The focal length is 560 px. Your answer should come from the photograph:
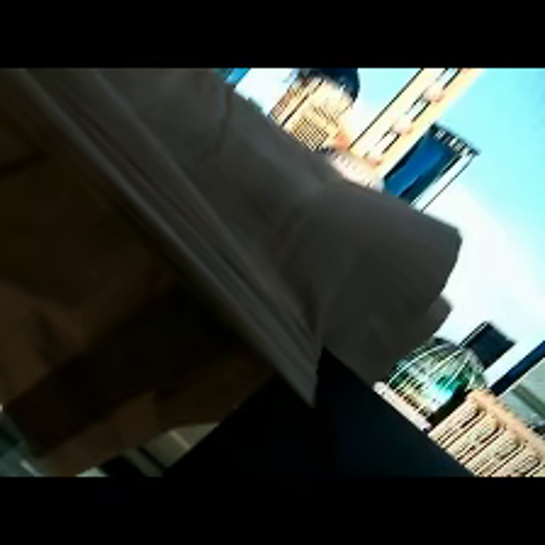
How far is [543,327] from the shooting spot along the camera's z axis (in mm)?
1575

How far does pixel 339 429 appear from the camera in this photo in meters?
0.117

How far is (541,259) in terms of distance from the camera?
1.557m

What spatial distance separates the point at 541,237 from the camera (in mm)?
1552

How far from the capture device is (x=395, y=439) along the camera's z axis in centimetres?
11.1

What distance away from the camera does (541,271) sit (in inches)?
61.39
